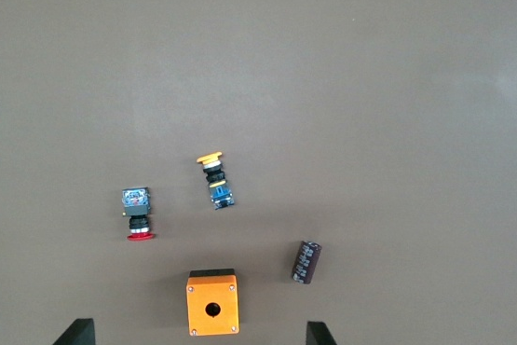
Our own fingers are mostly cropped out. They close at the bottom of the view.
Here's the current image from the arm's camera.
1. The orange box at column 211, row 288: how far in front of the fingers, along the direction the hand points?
33.9 cm
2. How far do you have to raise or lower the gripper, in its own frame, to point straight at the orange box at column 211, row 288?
10.7 cm down
